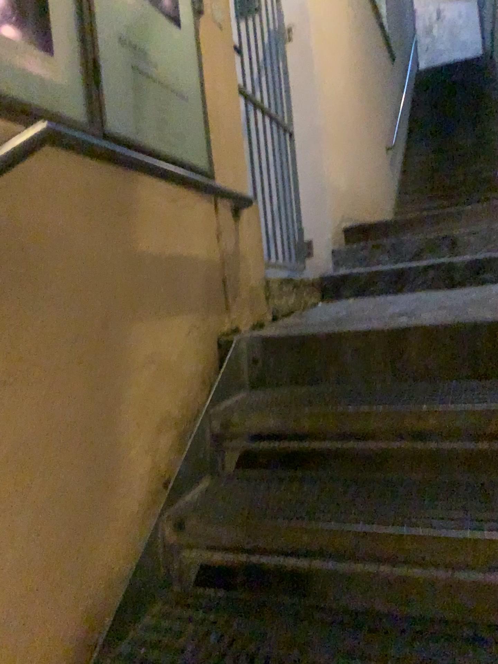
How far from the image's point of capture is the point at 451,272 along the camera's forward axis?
9.72 feet

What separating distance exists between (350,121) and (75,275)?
382 centimetres

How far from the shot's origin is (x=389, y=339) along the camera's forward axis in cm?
176

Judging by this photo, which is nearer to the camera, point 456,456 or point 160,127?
point 456,456

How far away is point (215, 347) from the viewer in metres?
1.88

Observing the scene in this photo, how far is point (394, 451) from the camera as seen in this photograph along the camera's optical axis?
4.51ft

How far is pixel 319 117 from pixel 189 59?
6.70 feet

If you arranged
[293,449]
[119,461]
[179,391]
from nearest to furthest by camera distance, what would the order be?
[119,461], [293,449], [179,391]

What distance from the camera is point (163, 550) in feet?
4.05

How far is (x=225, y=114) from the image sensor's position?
2041 mm

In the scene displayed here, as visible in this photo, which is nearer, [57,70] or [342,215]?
[57,70]

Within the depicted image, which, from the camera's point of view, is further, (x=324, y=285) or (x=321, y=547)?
(x=324, y=285)

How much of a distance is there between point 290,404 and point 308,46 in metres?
2.90

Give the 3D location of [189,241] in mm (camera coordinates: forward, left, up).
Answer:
(1737, 184, 262)

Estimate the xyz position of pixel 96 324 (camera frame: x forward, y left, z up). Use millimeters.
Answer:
(1242, 341, 1)

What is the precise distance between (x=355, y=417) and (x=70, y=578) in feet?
2.36

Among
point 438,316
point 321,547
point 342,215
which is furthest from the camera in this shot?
point 342,215

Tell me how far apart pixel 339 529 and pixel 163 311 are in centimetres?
74

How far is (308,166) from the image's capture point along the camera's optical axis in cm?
358

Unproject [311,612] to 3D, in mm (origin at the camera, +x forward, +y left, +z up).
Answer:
(1122, -128, -582)

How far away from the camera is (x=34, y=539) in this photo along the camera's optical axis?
3.26ft

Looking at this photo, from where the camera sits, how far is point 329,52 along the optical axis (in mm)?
4219

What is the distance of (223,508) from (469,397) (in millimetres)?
680
